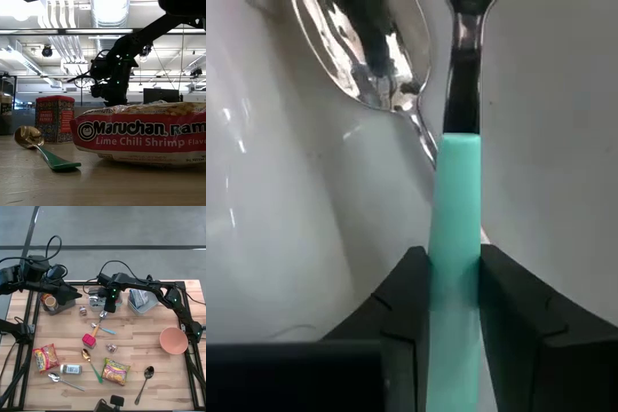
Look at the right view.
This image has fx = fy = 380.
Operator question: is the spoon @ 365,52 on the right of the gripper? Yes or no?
no
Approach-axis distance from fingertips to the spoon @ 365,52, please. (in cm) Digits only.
2.7
